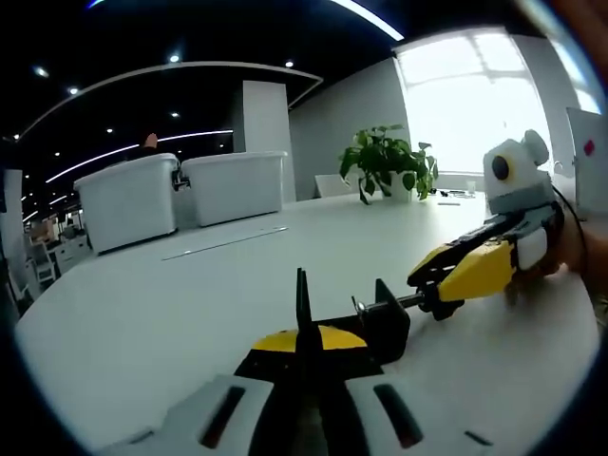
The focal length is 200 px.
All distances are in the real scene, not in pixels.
How far is the point at (388,253) located from the point at (399,194)?
=> roughly 0.546 m
Which is farther from the spot the photo was taken from, the point at (373,118) or the point at (395,104)?
=> the point at (373,118)
I want the one farther from the camera, the point at (382,385) or the point at (427,96).
=> the point at (427,96)
What's the depth to the point at (280,276)?
=> roughly 0.234 m
In terms of distance to the camera, which is greater: the point at (399,194) or the point at (388,253)?
=> the point at (399,194)
How far do you reckon the point at (373,118) is from the point at (280,276)?
=> roughly 2.876 m
